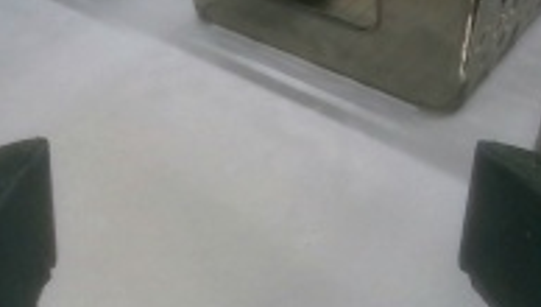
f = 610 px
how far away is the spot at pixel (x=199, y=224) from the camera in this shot 9.2 in
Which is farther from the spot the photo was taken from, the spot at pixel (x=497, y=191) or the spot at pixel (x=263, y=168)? the spot at pixel (x=263, y=168)
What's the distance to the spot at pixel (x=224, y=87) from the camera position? 11.3 in
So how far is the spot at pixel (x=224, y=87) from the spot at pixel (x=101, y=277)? 4.4 in
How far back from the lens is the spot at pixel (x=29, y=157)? 3.3 in
